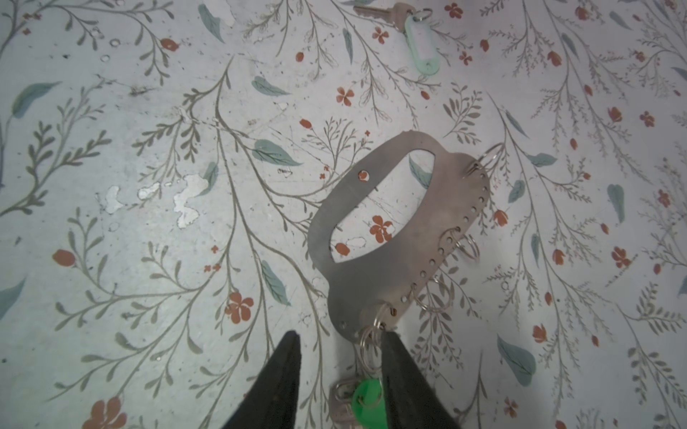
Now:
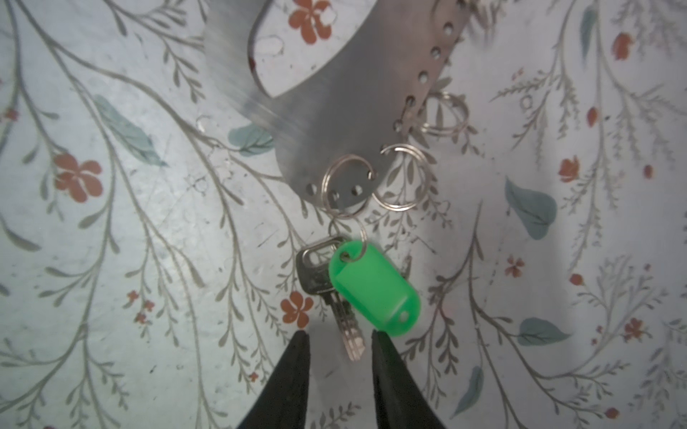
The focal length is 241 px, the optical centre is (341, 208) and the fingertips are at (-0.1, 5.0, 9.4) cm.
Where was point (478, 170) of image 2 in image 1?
[478, 328]
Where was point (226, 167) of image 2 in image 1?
[323, 309]
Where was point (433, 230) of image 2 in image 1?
[450, 369]
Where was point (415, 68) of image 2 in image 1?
[427, 257]
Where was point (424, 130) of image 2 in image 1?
[442, 297]
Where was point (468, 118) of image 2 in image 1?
[469, 292]
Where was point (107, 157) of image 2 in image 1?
[259, 296]
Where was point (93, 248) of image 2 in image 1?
[233, 356]
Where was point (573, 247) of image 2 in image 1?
[553, 396]
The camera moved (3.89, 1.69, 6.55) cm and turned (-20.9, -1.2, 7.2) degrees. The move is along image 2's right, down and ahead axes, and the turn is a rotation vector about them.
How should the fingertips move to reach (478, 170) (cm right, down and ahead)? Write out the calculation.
In image 1: (478, 328)
Lens distortion: small, but non-square pixels can throw off triangulation
Depth: about 10.5 cm
Right of the camera: about 6.0 cm
Down from the camera: about -1.5 cm
Offset = (right, down, depth) - fingertips = (6.0, -1.5, 10.5) - (-0.1, 5.0, 9.4) = (6.1, -6.5, 1.1) cm
Would the fingertips close on that exact spot? no
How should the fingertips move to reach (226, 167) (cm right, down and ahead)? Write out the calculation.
In image 1: (323, 309)
Lens distortion: small
Corrected for the turn = (323, 309) rotated by (20.9, 1.2, -7.2) degrees = (336, 217)
Disparity in x = 336 - 226 = 110 px
Pixels from centre = 336 - 341 = -5 px
Depth = (focal length * move right - pixels from centre * move ahead) / disparity = (241 * 3.89 - (-5) * 6.55) / 110 = (937.49 - (-32.75)) / 110 = 970.24 / 110 = 8.8 cm
Right of the camera = (x - centre x) * depth / focal length = (226 - 341) * 8.8 / 241 = -4.2 cm
Down from the camera = (y - centre y) * depth / focal length = (167 - 208) * 8.8 / 241 = -1.5 cm
Offset = (right, down, depth) - fingertips = (-4.2, -1.5, 8.8) - (-0.1, 5.0, 9.4) = (-4.1, -6.5, -0.6) cm
Would the fingertips close on that exact spot? no
